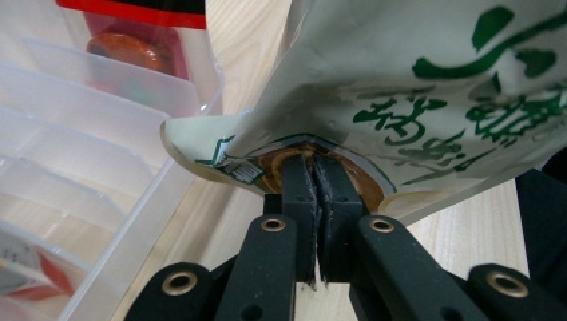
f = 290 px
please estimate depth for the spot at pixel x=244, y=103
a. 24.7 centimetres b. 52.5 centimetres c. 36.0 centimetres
a.
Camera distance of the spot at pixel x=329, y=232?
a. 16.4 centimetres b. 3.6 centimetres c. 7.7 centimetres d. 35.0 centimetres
c.
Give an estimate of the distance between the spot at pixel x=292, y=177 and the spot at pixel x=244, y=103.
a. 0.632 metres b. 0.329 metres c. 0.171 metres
c.
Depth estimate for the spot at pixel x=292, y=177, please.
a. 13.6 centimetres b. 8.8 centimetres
b.
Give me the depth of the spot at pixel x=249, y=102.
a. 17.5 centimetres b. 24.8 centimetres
b.
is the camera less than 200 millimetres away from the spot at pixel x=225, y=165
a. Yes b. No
a.
